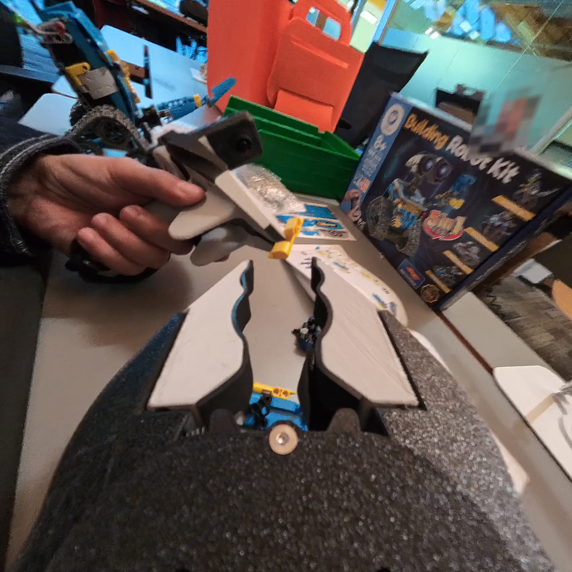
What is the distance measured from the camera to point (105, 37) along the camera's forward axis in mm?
991

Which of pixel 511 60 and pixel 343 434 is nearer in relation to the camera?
pixel 343 434

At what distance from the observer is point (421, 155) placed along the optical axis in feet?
1.275

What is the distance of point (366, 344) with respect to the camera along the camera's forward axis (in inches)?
3.11

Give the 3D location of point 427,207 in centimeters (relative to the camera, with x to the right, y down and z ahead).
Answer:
(23.0, -12.8, 38.9)

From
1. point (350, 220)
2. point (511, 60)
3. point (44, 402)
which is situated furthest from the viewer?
point (511, 60)

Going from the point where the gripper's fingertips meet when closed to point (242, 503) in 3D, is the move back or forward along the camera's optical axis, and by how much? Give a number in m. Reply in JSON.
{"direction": "back", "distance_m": 0.109}

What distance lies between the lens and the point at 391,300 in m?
0.334

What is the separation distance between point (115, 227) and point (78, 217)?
0.142 ft

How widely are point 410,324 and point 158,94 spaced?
88.8 cm

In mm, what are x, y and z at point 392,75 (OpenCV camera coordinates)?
(450, -889, 1015)

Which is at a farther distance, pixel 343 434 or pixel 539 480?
pixel 539 480

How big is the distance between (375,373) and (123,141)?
1.372ft

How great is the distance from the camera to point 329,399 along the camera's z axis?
0.239ft

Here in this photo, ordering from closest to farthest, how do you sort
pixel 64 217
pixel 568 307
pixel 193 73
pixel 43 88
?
1. pixel 64 217
2. pixel 568 307
3. pixel 43 88
4. pixel 193 73

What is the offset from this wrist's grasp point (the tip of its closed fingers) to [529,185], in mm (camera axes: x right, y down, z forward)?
(284, -102, 127)

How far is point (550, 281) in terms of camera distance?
2806 mm

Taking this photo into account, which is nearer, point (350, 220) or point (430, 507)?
point (430, 507)

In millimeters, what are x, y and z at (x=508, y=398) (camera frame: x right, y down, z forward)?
(293, 149, 317)

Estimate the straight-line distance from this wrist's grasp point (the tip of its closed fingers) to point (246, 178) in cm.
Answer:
30.2

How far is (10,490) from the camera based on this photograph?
0.408ft

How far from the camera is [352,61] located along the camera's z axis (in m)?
0.601

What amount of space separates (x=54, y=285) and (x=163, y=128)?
0.411m

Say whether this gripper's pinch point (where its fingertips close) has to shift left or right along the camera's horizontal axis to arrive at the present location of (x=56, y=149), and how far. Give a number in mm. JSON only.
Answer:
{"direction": "left", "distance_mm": 187}

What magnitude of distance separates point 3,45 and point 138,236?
1.228 m

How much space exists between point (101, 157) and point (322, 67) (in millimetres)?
619

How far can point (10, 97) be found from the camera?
77.3 cm
